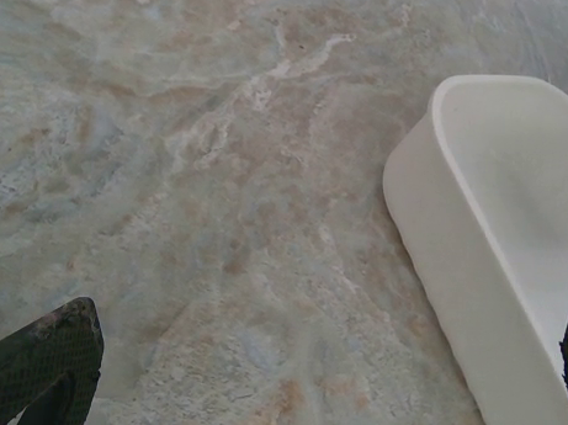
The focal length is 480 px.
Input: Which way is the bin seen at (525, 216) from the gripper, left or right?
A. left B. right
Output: B. right
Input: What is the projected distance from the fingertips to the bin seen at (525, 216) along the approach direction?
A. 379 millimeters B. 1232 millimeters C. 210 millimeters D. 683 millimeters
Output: C. 210 millimeters
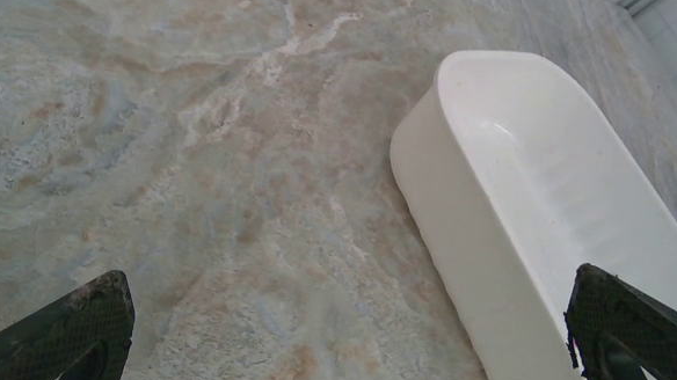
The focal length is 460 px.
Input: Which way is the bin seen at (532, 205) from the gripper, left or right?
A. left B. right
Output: B. right
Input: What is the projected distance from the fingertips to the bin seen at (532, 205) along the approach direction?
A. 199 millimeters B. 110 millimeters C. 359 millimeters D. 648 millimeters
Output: A. 199 millimeters
